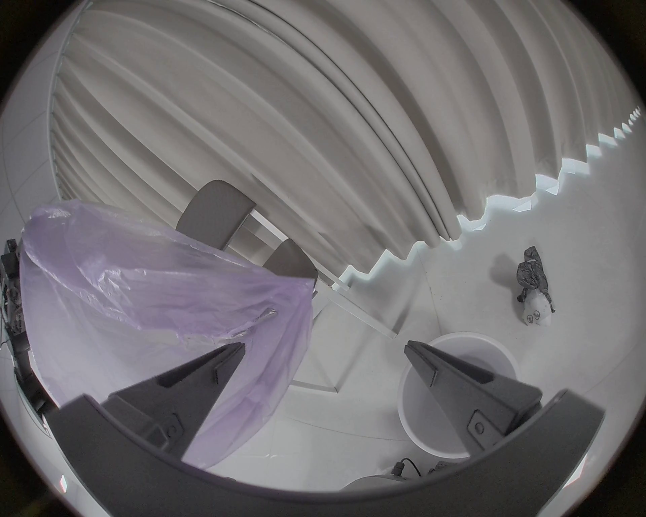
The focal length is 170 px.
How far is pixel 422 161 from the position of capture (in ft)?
1.38

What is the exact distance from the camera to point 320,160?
0.49 m

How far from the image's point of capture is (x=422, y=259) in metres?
0.69

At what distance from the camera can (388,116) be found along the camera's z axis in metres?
0.35

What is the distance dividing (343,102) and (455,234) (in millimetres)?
587

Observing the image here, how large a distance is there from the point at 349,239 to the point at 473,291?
1.685 feet

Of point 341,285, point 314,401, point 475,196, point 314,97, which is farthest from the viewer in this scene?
point 341,285

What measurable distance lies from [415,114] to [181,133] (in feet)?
2.81

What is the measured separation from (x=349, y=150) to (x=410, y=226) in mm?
375

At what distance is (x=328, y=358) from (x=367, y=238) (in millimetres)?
575

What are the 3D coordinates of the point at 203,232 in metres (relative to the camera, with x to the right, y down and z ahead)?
(-0.445, -0.100, 0.568)

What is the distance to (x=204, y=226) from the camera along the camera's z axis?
565 millimetres

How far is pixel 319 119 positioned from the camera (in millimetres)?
451

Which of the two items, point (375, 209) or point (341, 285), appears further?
point (341, 285)

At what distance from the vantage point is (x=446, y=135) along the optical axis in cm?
37.4

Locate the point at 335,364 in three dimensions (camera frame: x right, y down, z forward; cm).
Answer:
(5.5, 45.2, 68.5)

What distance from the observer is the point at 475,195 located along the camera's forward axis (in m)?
0.48

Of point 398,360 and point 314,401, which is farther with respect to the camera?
point 314,401

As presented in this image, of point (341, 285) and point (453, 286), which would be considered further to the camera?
point (341, 285)

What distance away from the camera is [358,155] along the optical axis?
1.675 ft

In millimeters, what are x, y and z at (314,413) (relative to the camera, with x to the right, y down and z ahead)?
(-33, 648, 584)

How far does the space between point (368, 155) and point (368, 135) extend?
0.07m

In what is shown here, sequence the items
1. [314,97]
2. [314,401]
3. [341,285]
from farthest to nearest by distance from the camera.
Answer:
[341,285] → [314,401] → [314,97]
